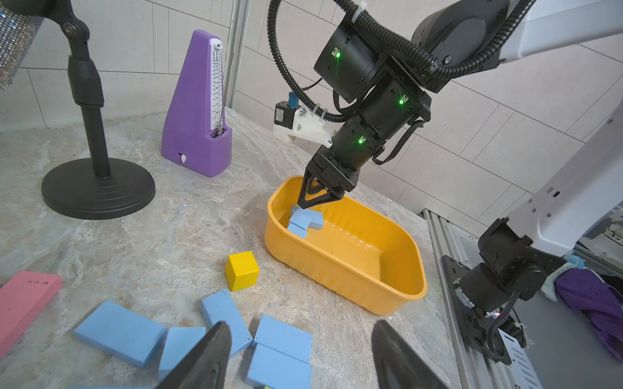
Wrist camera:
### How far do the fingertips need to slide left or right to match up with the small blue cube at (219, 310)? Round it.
8 cm left

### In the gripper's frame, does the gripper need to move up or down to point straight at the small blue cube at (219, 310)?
Down

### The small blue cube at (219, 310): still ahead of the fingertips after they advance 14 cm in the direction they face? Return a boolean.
False

